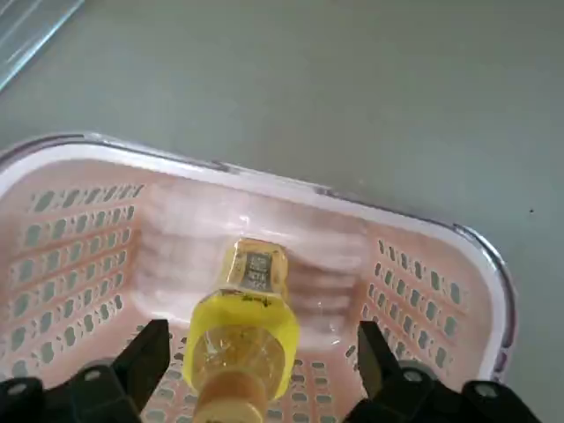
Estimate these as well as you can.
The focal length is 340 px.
If the photo were rotated a quarter turn clockwise, would the pink basket @ <422, 291> end up nearer the bottom or top?
Bottom.
If the photo were flipped vertically, which side would the pink basket @ <422, 291> be on, right or left?
Right.
